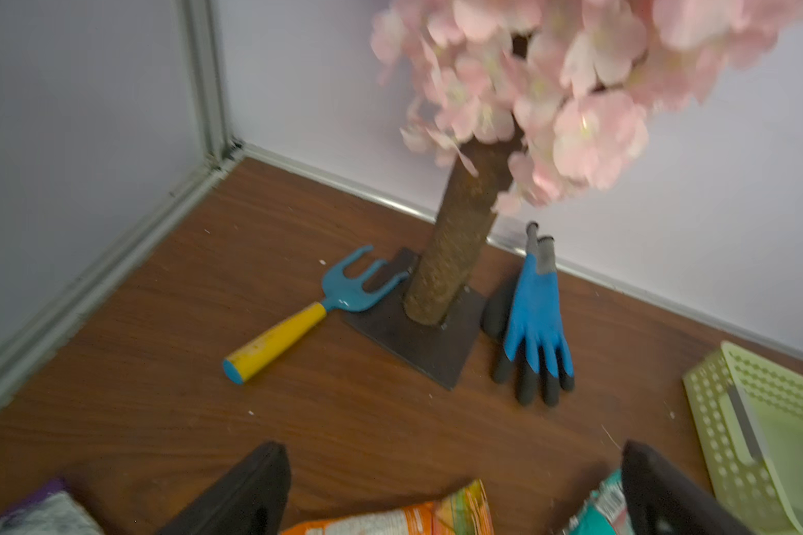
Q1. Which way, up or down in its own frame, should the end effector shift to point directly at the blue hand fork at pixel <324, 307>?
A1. down

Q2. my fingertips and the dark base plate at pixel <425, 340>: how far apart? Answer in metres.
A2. about 0.318 m

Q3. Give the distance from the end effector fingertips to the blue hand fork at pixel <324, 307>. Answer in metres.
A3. about 0.317 m

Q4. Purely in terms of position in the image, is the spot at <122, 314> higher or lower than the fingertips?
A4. higher

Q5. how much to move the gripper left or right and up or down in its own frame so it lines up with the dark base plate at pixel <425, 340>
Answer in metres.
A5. left by 0.028 m, down by 0.183 m

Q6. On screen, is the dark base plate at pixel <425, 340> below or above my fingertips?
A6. above

